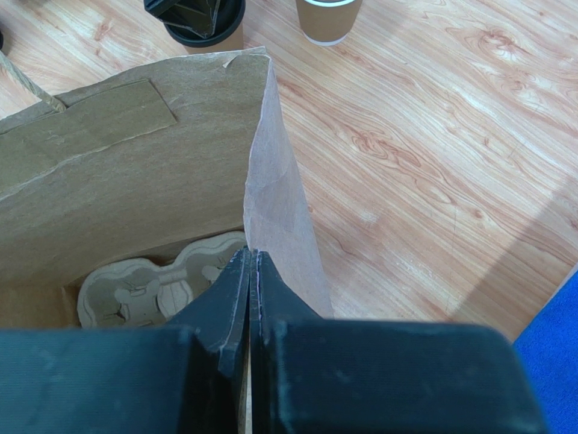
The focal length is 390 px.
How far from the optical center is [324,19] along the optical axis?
0.420m

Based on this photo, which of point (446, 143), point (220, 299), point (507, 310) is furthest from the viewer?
point (446, 143)

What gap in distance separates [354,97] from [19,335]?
476 millimetres

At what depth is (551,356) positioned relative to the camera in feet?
1.001

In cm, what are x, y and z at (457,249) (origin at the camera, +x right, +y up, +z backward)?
(18.1, -3.6, -44.1)

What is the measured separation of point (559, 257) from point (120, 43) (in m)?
0.580

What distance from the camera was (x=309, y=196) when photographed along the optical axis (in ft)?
1.493

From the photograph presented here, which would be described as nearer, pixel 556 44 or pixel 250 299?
pixel 250 299

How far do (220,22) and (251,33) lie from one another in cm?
11.3

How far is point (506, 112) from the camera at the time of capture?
46.4cm

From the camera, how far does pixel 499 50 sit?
0.475 metres

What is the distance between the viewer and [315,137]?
466 millimetres

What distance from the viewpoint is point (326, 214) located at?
0.451 m

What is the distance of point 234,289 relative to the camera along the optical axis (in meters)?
0.101

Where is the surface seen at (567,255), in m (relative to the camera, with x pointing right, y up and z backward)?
(0.291, -0.041, -0.437)

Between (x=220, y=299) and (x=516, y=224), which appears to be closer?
(x=220, y=299)

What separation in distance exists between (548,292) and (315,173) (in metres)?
0.274
